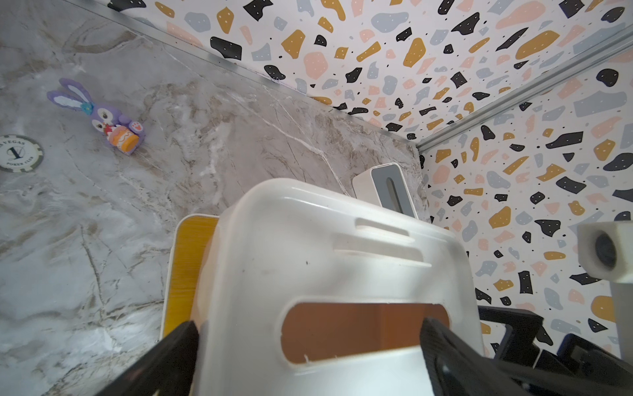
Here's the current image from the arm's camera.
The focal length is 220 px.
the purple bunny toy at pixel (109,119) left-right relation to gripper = left
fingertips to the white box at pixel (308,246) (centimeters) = 3
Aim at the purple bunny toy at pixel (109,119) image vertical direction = up
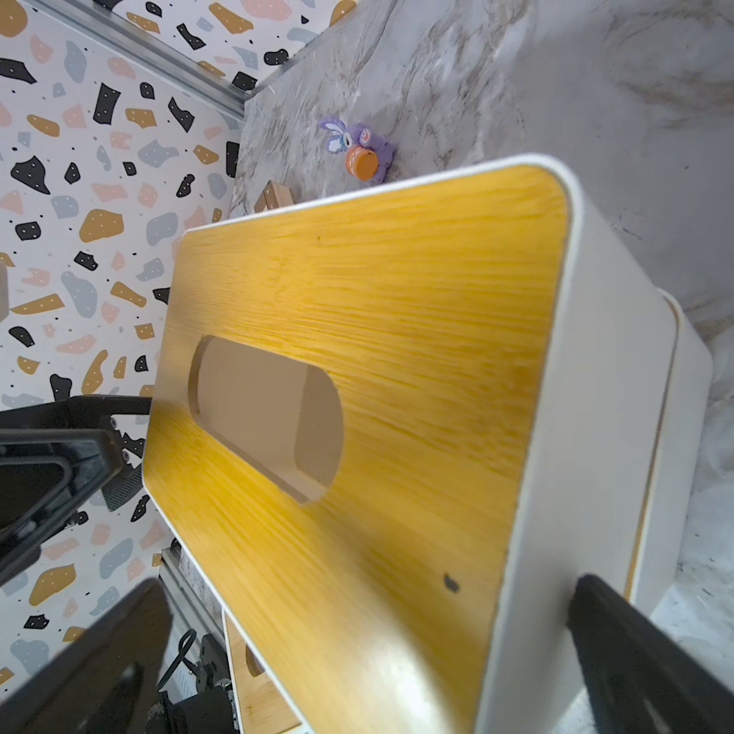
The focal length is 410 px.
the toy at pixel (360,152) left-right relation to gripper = left
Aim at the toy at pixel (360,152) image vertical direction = up
